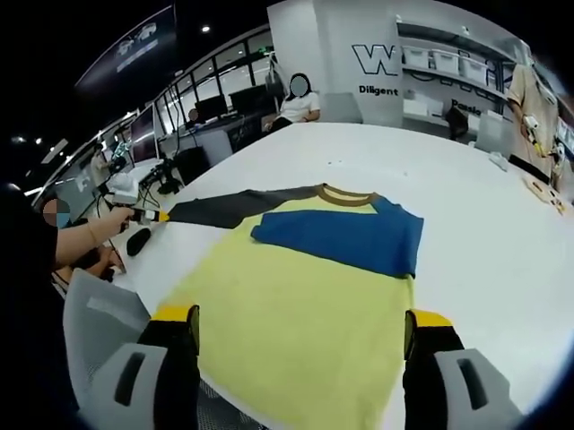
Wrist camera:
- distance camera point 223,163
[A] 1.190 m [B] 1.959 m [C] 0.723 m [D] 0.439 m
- C
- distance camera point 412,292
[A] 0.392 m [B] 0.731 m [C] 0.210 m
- C
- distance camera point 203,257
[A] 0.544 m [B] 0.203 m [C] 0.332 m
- C
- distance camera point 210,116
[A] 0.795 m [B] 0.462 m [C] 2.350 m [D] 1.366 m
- C
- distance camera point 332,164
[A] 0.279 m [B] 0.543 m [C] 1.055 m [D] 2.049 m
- B
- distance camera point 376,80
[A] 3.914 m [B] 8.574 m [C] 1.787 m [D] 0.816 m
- C
